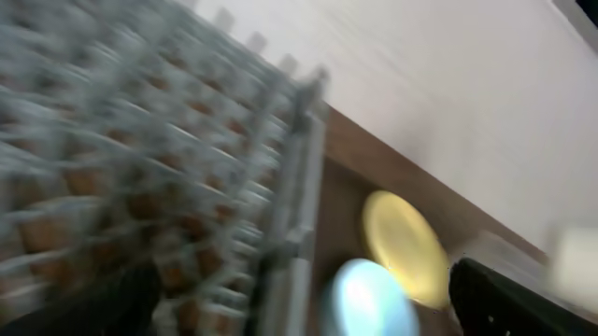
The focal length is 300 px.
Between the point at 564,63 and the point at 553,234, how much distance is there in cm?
56.5

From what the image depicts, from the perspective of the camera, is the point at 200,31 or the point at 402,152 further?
the point at 402,152

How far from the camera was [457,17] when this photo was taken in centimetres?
47.7

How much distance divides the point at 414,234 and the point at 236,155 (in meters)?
0.35

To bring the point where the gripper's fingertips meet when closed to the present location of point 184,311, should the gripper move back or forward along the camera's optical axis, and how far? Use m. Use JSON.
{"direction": "forward", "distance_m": 0.172}

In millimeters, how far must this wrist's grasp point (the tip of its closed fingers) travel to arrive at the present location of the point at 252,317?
216

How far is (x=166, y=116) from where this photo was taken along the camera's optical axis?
1.165 feet

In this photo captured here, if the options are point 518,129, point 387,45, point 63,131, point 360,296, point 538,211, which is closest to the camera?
point 63,131

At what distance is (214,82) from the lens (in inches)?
16.89

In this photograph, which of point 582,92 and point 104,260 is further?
point 582,92

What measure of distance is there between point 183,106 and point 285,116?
0.16 m

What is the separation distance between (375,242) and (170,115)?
343mm

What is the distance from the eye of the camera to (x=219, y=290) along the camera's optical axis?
291 millimetres

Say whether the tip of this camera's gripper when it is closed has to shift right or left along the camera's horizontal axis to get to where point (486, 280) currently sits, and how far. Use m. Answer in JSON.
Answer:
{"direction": "right", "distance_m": 0.049}

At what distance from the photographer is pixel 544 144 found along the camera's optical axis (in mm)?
629

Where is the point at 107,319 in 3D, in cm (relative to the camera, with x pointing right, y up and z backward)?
(-4.7, -3.7, -7.3)

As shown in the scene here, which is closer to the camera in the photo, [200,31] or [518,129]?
[200,31]

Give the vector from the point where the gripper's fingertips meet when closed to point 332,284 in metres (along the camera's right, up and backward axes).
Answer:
(0.040, -0.113, -0.289)

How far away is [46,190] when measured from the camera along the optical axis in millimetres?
252

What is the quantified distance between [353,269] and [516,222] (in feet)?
2.24

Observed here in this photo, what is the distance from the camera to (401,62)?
541 millimetres

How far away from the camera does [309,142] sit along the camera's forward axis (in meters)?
0.36

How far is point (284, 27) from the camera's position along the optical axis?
518 mm

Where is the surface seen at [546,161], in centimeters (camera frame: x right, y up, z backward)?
(53.8, 1.5, -66.0)

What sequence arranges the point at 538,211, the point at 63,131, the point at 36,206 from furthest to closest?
the point at 538,211 > the point at 63,131 > the point at 36,206

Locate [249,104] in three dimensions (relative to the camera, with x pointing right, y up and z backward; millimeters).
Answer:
(-78, 97, -454)

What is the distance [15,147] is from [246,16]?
38.1cm
